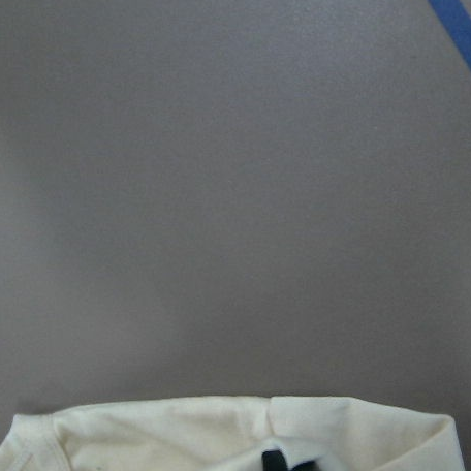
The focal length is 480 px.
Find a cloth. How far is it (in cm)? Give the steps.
Pixel: (216, 432)
Edge pixels: (7, 433), (456, 433)
Apparent size = 456 - 7 = 449 px
Physical size ~ 21.6 cm
Distance = focal length * physical size / apparent size = 480 * 21.6 / 449 = 23.1 cm
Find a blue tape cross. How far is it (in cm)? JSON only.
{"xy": [468, 39], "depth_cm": 19.1}
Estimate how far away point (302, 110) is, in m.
0.208
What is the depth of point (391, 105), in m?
0.199
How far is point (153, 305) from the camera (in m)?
0.228
